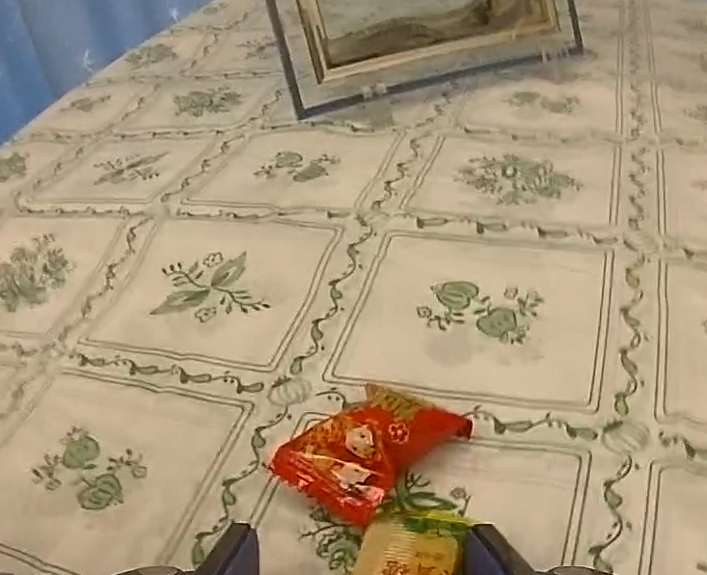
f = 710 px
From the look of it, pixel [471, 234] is 26.9 centimeters from the camera.
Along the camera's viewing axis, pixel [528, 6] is 37.3 centimeters out.
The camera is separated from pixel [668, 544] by 15.6 centimeters.
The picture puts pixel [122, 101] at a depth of 45.9 centimeters.
